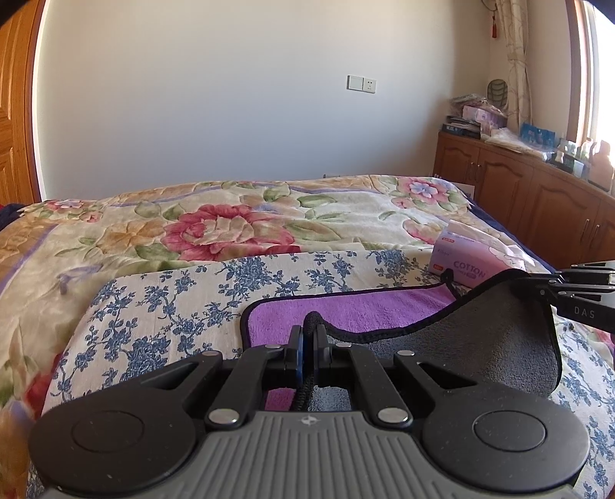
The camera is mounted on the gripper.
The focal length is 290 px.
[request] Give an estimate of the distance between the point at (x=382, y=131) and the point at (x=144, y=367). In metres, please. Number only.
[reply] 1.680
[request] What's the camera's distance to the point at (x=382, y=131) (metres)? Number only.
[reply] 1.524
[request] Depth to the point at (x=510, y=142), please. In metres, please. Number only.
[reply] 1.081
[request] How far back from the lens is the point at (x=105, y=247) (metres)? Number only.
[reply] 0.461
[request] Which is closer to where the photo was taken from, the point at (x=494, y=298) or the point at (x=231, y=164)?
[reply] point at (x=494, y=298)
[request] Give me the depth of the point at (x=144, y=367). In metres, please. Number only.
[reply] 0.230
